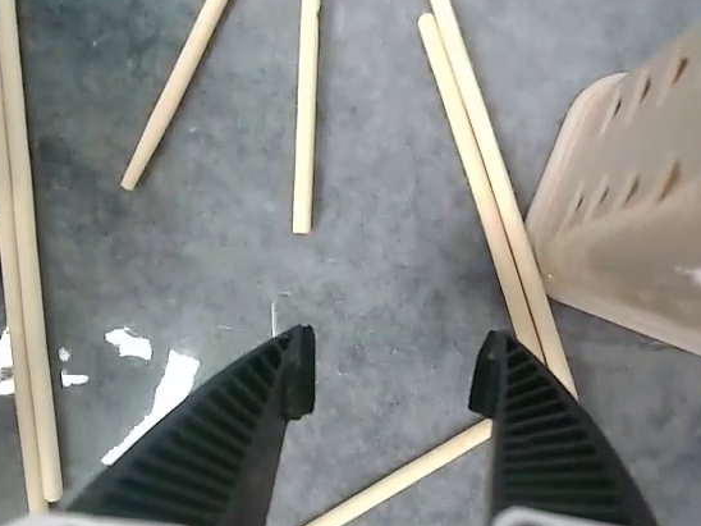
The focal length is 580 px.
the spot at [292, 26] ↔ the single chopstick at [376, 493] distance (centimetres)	14.4
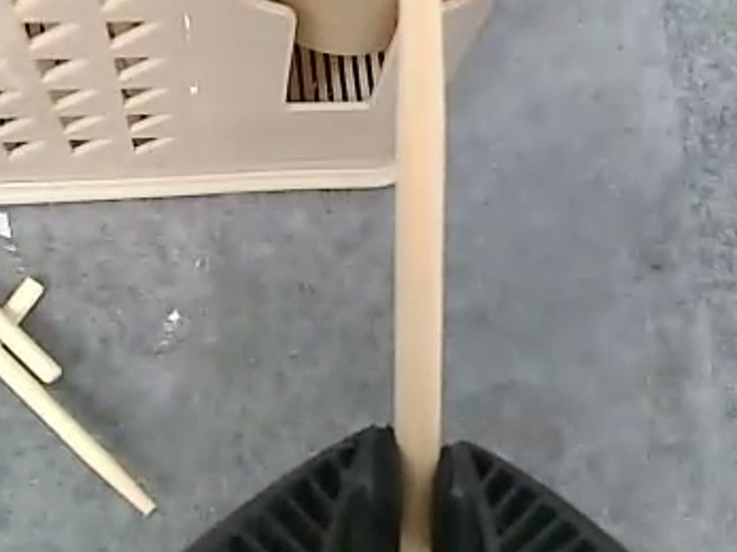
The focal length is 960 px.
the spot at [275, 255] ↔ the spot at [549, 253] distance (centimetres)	9.0
